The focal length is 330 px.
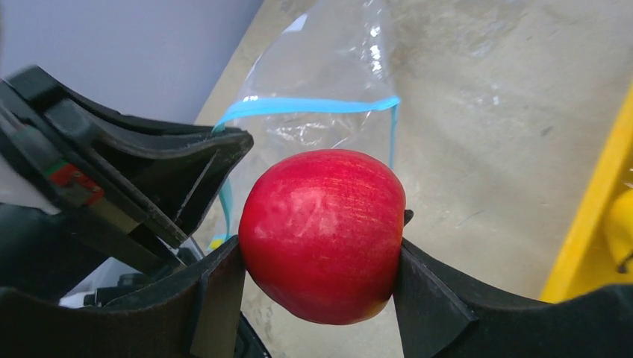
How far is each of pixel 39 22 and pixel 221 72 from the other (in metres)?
0.250

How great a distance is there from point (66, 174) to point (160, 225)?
62 mm

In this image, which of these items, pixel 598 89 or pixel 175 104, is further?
pixel 175 104

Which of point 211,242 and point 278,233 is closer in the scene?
point 278,233

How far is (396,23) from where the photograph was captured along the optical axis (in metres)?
0.388

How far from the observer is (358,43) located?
41.3cm

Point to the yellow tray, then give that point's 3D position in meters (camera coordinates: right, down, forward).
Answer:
(597, 224), at (0.175, 0.026, 0.204)

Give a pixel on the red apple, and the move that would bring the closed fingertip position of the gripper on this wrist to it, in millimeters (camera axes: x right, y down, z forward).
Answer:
(322, 235), offset (2, -8, -37)

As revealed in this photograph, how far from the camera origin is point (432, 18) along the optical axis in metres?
0.363

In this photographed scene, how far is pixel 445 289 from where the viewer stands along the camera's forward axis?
80 millimetres

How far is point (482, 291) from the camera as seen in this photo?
0.075 meters

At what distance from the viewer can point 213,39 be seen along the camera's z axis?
0.549 m

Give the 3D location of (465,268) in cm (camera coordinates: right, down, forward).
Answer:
(13.0, 7.8, 29.4)

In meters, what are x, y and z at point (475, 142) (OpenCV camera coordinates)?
(0.148, -0.040, 0.311)

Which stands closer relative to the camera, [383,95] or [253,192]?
[253,192]

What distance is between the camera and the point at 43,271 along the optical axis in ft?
0.422

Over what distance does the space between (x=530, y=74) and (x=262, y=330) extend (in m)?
0.407

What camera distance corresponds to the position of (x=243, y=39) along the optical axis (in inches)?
21.73
